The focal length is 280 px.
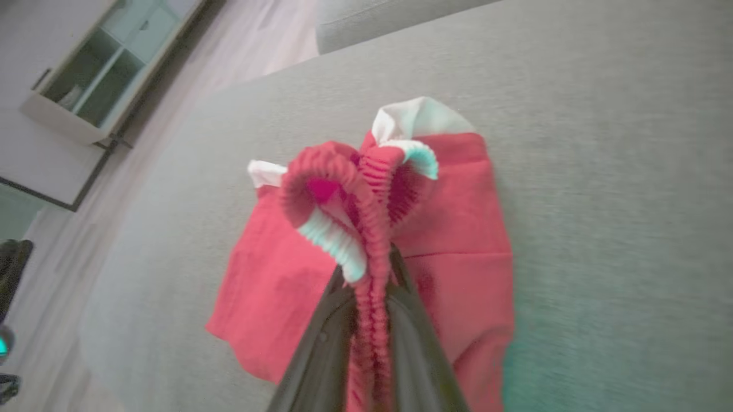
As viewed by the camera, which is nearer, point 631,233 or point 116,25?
point 631,233

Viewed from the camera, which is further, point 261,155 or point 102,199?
point 102,199

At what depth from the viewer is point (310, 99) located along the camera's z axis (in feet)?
1.031

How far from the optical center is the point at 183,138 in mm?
463

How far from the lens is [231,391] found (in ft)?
0.707

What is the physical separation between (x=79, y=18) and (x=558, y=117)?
8.774ft

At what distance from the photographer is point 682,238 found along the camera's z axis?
0.120 metres

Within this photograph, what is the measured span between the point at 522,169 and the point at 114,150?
2594 mm

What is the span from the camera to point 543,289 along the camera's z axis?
139 millimetres

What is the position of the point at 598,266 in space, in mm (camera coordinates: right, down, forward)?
(110, 18, 132)

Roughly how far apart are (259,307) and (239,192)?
0.157 m

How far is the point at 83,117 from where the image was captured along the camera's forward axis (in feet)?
5.254

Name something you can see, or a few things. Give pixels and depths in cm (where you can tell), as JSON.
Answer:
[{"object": "cushion", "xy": [602, 143], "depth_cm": 15.1}, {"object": "garment", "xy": [458, 229], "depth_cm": 13.4}, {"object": "cabinet", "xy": [97, 75], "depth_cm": 160.3}, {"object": "ribbed waistband", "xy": [344, 188]}]

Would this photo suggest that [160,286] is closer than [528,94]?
No

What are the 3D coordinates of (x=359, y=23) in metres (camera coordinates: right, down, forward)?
(-0.011, -0.338, 0.455)

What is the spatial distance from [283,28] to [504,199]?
66.49 inches

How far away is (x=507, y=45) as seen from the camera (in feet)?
0.713

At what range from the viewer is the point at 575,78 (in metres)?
0.176
